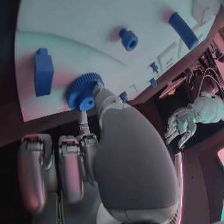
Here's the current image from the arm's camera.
Which of the small blue block near column 43, row 72 and the spot at pixel column 146, row 85 is the camera farther from? The spot at pixel column 146, row 85.
The spot at pixel column 66, row 61 vs the spot at pixel column 121, row 62: is the first one nearer the camera? Yes.
the spot at pixel column 133, row 83 further than 59 cm from cam No.
What's the range from the camera to the spot at pixel column 121, row 77? 17.7 cm.
Give the depth of the spot at pixel column 83, row 78 relative to the camera. 11.1 cm.
What depth does the camera see the spot at pixel column 114, row 72 at? 14.6 cm.
